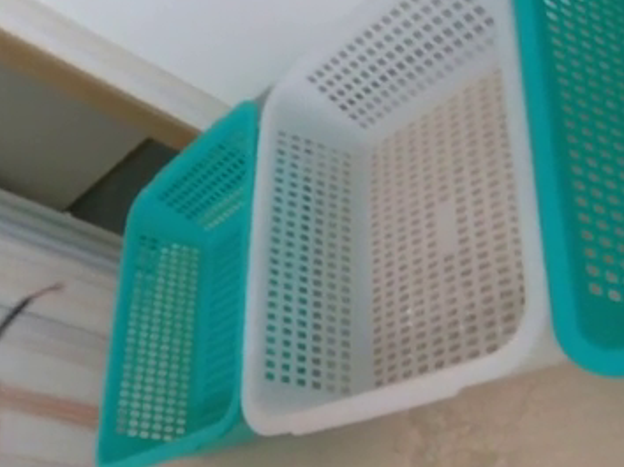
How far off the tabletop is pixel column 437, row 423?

About 0 millimeters

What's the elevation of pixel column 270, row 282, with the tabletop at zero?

About 93 millimeters

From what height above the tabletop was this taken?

About 413 millimeters

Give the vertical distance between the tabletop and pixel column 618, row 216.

About 59 millimeters

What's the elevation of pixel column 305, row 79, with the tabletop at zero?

About 94 millimeters

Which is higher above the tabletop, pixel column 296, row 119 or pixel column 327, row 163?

Pixel column 296, row 119

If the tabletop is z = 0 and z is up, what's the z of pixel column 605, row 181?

About 65 millimeters

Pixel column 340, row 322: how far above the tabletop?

About 28 millimeters

